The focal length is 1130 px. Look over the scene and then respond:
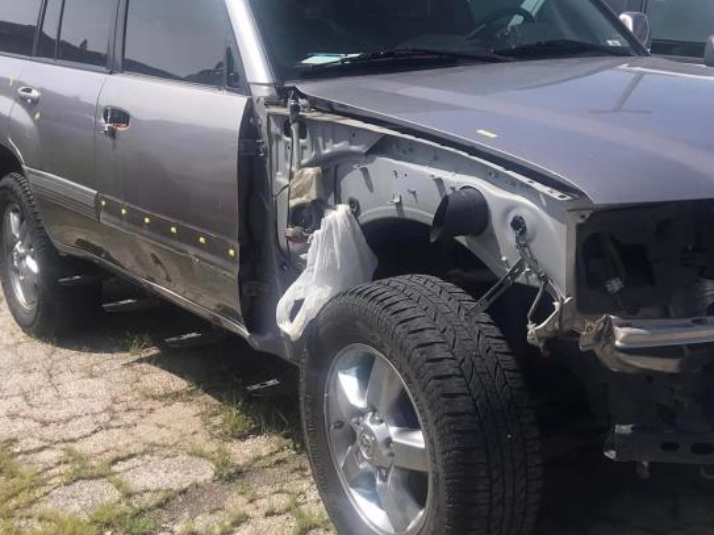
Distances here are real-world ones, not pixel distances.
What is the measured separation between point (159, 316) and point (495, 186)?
12.2ft

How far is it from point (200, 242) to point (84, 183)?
3.48 ft

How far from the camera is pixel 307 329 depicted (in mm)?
3400

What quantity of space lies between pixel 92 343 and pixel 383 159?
3.01 metres

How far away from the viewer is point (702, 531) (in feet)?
11.3

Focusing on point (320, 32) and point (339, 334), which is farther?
point (320, 32)

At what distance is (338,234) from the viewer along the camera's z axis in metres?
3.36

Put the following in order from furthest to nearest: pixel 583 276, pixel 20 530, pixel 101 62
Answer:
pixel 101 62 > pixel 20 530 > pixel 583 276

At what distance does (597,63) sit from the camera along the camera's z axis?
13.4ft

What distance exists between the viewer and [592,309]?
270 cm

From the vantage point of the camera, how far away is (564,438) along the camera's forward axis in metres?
3.14

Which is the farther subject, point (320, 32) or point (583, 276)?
point (320, 32)

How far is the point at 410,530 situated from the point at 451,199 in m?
0.92

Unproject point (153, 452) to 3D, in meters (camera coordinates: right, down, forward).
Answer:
(-0.77, 0.70, 4.38)

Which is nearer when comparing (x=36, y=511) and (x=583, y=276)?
(x=583, y=276)

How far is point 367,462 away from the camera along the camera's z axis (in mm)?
3300

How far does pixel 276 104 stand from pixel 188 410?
1671 mm

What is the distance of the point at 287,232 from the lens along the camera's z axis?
363 cm

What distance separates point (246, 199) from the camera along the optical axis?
12.2 ft

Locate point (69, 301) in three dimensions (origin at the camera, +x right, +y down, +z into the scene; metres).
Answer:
(-1.42, 0.17, 5.73)

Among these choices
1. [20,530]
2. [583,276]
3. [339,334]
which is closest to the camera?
[583,276]

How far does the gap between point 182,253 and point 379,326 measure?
136 centimetres

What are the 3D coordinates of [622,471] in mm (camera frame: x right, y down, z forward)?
(932, 716, 3910)
